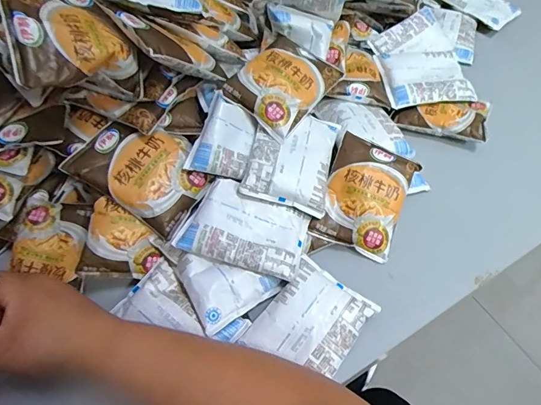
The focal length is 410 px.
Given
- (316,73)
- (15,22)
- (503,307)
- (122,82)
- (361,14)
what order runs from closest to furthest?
(15,22)
(122,82)
(316,73)
(361,14)
(503,307)

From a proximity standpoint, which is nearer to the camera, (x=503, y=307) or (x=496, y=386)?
(x=496, y=386)

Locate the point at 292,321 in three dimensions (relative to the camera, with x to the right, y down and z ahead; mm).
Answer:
(22, 115, 393)

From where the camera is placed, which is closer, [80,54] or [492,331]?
[80,54]

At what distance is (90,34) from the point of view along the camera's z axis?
1.267 ft

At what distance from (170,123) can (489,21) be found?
1.796 feet

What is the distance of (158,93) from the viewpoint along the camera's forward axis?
0.423 metres

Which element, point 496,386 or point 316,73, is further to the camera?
point 496,386

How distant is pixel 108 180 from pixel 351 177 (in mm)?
254

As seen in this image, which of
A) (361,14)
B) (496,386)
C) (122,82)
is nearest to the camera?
(122,82)

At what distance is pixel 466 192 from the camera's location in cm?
49.8

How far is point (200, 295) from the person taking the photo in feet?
1.328

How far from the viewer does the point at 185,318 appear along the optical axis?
16.16 inches

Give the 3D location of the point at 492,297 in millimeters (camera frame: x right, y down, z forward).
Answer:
(727, 312, 1283)

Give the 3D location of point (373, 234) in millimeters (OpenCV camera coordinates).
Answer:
(113, 35, 440)

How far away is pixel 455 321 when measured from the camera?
1159mm

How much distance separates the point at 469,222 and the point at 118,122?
1.375ft

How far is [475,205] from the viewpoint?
0.487m

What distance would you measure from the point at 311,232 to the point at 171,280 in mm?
158

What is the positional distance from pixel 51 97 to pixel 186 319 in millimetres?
278

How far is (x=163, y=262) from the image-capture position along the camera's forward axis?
44.4 cm

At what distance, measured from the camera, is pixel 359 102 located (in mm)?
527

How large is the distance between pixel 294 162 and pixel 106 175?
0.193 metres
